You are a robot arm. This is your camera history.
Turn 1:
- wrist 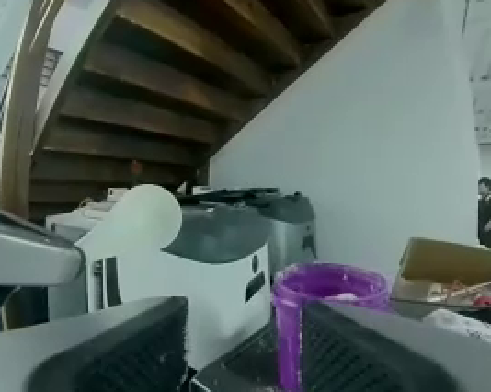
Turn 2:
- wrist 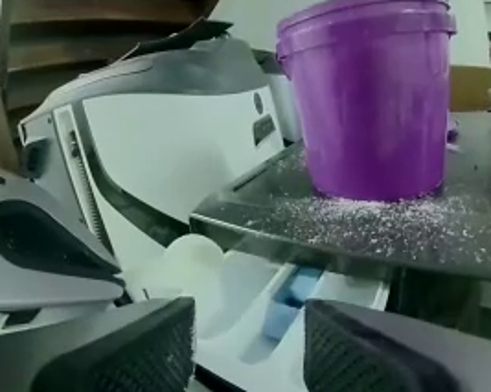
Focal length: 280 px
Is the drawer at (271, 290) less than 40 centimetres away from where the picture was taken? yes
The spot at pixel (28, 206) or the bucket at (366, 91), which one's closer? the spot at pixel (28, 206)
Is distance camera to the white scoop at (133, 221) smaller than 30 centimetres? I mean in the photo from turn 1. yes
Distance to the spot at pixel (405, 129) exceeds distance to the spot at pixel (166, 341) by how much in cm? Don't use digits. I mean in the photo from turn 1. one hundred forty-two centimetres
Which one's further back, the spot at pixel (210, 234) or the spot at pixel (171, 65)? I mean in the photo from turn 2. the spot at pixel (171, 65)
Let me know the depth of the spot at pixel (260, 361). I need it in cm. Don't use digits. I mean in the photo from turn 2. nineteen centimetres
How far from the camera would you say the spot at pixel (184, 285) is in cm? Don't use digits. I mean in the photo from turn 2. twenty-one centimetres
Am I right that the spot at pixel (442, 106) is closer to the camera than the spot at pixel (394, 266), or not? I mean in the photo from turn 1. yes
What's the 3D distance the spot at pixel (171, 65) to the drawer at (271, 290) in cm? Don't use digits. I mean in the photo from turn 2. forty-four centimetres
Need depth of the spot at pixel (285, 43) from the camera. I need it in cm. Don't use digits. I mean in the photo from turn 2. twenty-two centimetres
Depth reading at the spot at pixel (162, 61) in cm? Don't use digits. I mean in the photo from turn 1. one hundred thirty-one centimetres
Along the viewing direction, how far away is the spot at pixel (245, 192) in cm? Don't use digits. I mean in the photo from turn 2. thirty-one centimetres
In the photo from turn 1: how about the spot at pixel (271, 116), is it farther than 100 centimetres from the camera yes
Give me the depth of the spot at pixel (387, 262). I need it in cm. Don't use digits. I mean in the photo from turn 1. one hundred sixty-five centimetres
